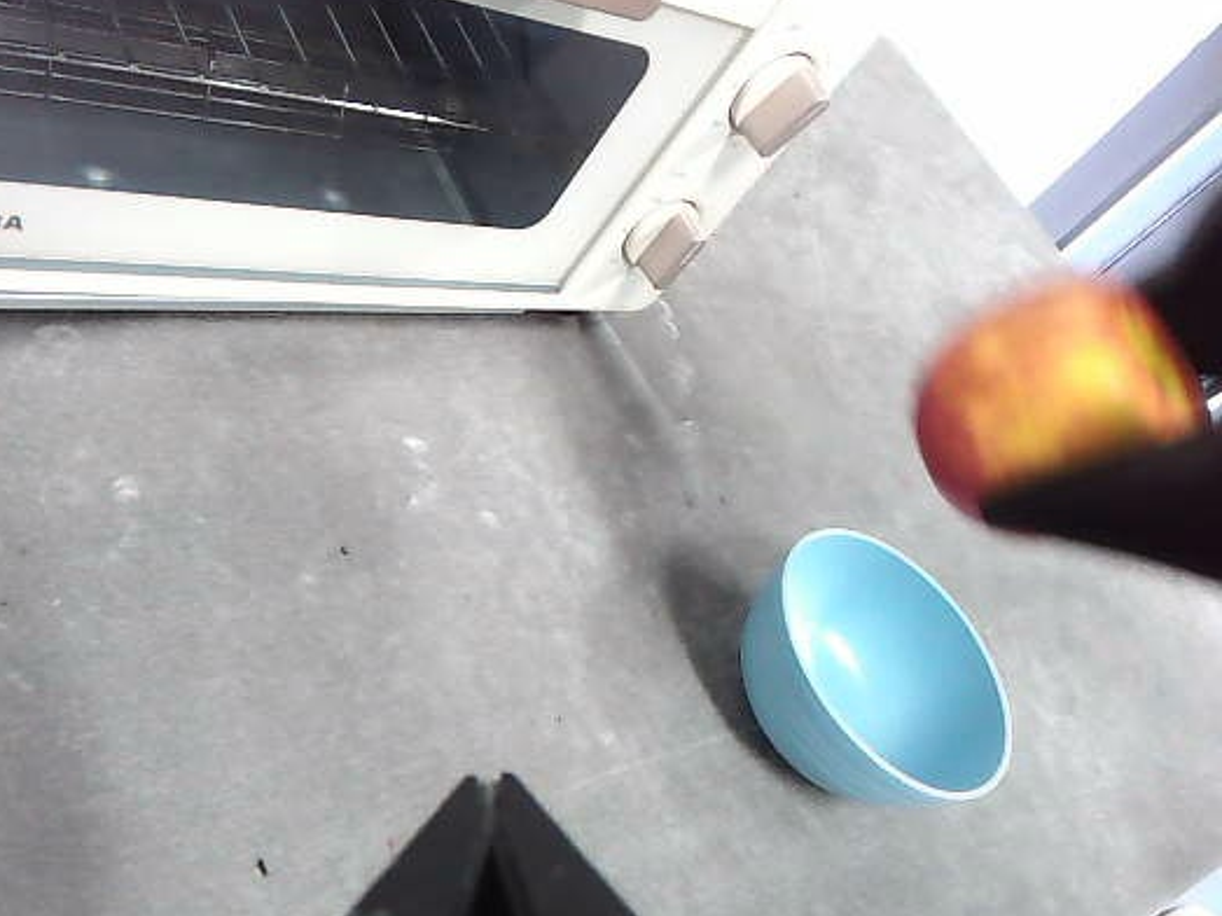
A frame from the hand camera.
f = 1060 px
If the apple were knocked straight sideways toward the farther of the photo's left and right edges, which edge would it head for, left or right?

left

After a quarter turn to the right, which edge would the bowl at pixel (877, 669) be closer to, the bottom or top?

bottom

